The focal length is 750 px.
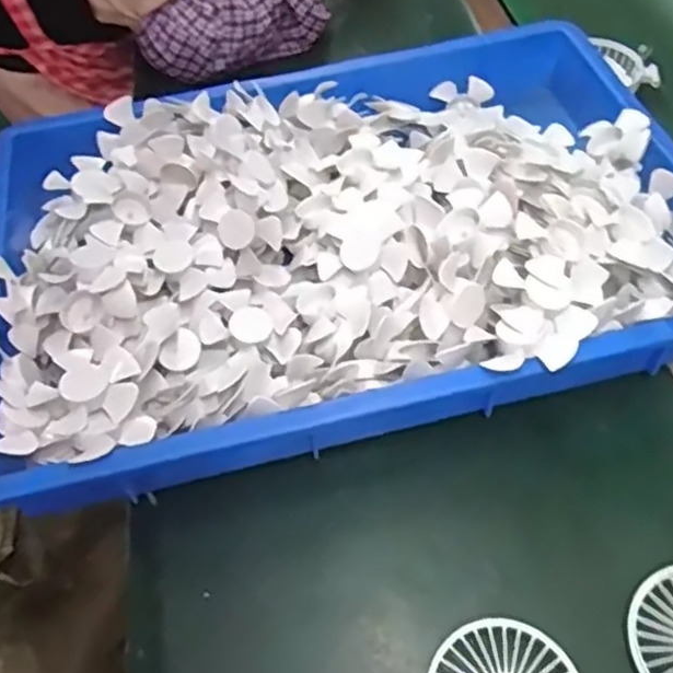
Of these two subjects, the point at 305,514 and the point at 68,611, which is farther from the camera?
the point at 68,611

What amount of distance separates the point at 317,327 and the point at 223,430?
10.7 cm

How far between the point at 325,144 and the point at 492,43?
0.201m

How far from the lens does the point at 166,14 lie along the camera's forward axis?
0.724m

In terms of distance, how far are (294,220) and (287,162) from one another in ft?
0.191

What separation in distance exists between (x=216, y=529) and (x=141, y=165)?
0.979 ft

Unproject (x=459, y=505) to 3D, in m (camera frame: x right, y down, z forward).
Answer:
(0.081, 0.110, 0.508)

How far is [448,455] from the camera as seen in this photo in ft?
1.744

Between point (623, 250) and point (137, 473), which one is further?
point (623, 250)

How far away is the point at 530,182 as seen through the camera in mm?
583

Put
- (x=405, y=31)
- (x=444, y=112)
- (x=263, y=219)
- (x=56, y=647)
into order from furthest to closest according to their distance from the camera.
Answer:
(x=56, y=647)
(x=405, y=31)
(x=444, y=112)
(x=263, y=219)

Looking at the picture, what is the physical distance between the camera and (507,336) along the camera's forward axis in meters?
0.491

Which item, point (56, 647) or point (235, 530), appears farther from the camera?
point (56, 647)

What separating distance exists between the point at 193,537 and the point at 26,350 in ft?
0.571

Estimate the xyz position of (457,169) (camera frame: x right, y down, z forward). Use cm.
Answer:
(9.8, -13.5, 58.9)

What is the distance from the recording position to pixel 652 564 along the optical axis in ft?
1.562

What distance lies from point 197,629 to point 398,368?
0.681 feet

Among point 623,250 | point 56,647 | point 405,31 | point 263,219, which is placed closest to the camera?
point 623,250

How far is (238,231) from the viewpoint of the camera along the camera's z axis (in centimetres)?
58.8

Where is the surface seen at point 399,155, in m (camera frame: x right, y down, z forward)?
(0.054, -0.153, 0.618)

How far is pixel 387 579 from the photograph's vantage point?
0.489m

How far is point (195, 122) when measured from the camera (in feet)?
2.023

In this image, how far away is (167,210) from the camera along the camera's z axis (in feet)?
1.997
